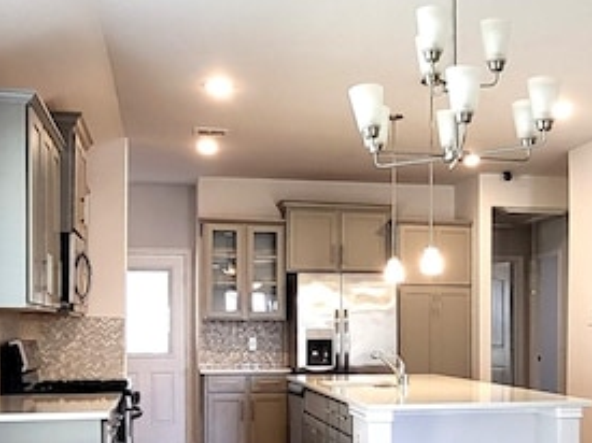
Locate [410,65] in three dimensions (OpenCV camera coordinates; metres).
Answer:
(0.59, -0.80, 4.81)

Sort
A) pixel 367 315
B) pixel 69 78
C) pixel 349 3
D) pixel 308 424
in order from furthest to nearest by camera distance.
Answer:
pixel 367 315, pixel 308 424, pixel 69 78, pixel 349 3

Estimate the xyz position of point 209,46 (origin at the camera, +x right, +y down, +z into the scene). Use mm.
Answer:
(-393, -826, 4631)

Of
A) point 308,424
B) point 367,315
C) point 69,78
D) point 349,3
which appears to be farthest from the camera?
point 367,315

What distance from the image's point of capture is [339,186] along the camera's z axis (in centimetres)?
865

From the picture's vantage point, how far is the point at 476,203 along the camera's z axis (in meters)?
8.00

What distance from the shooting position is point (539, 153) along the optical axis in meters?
6.98

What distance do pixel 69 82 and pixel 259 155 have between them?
2557 mm

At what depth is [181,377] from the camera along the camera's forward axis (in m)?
8.92

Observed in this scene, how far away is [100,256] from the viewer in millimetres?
6607

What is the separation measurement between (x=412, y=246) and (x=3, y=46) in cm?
465

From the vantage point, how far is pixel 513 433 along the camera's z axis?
449cm

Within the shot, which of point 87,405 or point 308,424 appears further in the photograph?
point 308,424

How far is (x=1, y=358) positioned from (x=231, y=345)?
130 inches

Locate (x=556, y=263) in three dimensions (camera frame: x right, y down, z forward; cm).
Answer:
(266, 42, 919)

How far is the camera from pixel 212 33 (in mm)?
4443

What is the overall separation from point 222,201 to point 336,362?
5.99ft

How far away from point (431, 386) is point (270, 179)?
364cm

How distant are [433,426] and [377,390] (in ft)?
2.19

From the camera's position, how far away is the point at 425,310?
8108 millimetres

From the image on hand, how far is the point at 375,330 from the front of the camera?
26.1 ft

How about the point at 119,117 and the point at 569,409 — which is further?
the point at 119,117
